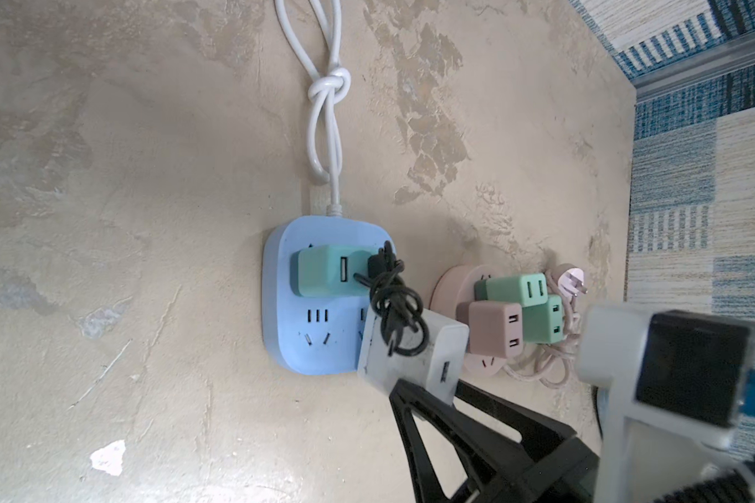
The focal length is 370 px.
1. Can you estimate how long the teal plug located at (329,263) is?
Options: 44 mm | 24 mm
44 mm
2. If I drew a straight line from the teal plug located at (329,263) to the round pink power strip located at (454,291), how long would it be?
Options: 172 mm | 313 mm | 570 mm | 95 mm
172 mm
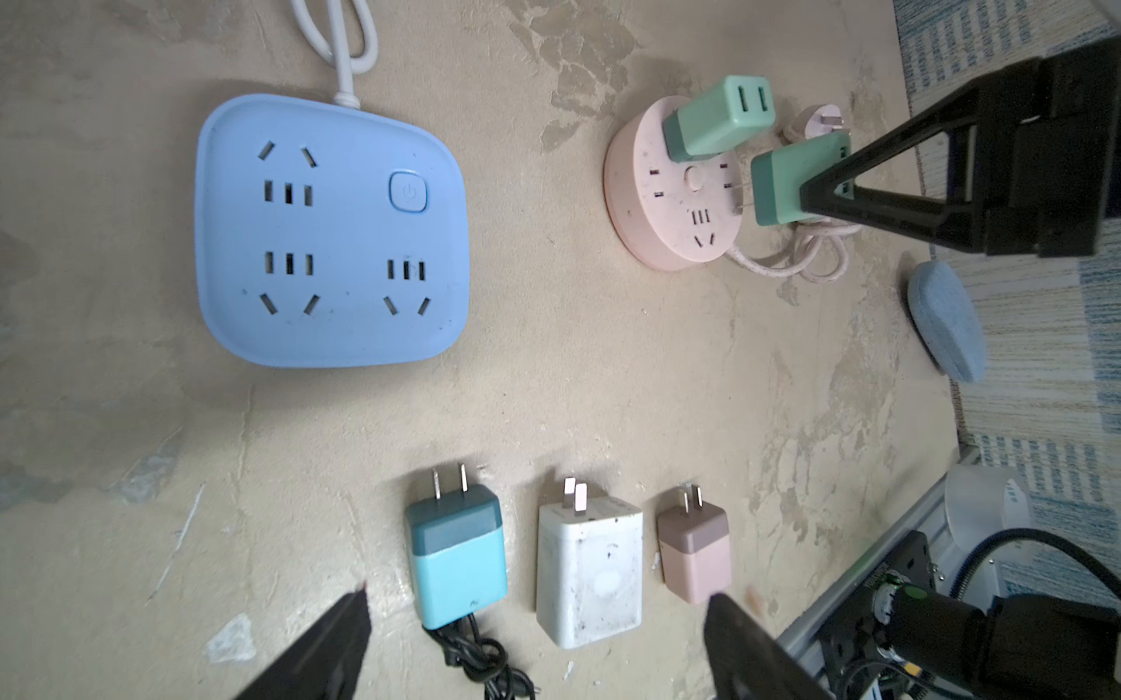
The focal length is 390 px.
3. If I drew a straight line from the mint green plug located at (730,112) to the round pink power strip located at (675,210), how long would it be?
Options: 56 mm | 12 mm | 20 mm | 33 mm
56 mm
